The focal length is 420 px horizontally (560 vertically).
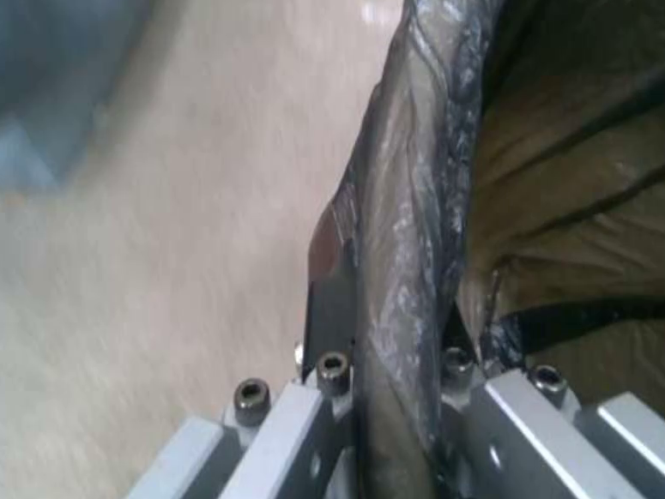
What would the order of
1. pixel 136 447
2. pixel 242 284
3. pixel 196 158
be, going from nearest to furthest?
1. pixel 136 447
2. pixel 242 284
3. pixel 196 158

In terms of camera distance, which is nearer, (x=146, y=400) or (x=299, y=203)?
(x=146, y=400)

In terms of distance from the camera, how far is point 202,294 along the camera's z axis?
0.51 metres

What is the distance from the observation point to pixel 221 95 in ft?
2.22

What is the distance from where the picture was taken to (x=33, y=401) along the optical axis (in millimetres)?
446

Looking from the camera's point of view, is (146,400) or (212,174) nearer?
(146,400)

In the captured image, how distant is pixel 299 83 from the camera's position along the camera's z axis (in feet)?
2.26

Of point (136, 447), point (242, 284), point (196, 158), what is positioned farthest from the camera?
point (196, 158)

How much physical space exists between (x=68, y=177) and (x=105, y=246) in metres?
0.13

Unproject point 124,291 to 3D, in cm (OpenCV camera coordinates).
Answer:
(-25.3, 3.9, 50.8)

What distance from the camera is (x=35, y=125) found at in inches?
20.55

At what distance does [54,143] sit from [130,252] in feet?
0.54

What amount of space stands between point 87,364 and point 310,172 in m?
0.33

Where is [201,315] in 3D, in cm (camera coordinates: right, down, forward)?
(-15.5, 5.9, 49.3)

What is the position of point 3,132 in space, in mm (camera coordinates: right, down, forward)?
(-401, -107, 507)

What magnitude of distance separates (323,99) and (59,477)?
0.51m

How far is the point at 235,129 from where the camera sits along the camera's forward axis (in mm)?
641

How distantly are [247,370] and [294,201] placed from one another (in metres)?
0.19

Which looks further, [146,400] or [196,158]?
[196,158]

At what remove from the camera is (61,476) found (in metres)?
0.41

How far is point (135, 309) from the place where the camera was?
498 mm

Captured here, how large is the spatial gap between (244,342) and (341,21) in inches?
19.95

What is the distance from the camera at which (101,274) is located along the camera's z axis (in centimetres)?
52.0
